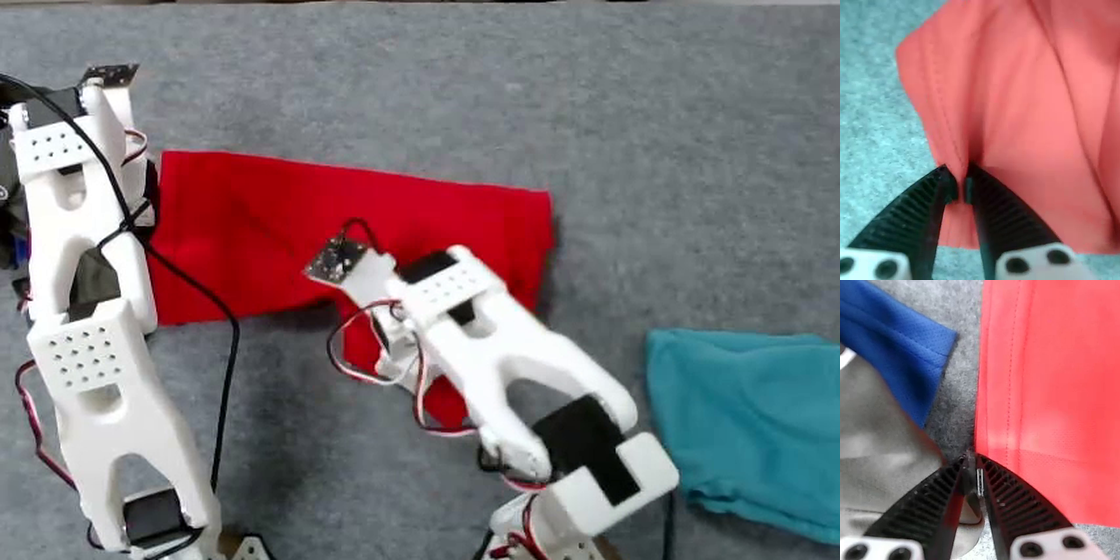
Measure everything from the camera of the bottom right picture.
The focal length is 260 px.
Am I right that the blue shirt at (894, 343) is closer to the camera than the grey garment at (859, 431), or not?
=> no
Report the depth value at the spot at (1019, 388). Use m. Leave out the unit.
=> 0.134
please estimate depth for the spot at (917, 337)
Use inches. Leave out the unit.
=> 4.7
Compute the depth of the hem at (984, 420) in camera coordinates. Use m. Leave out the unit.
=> 0.139
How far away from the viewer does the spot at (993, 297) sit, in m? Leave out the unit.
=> 0.117
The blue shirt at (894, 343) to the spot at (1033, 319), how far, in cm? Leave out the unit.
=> 6.5
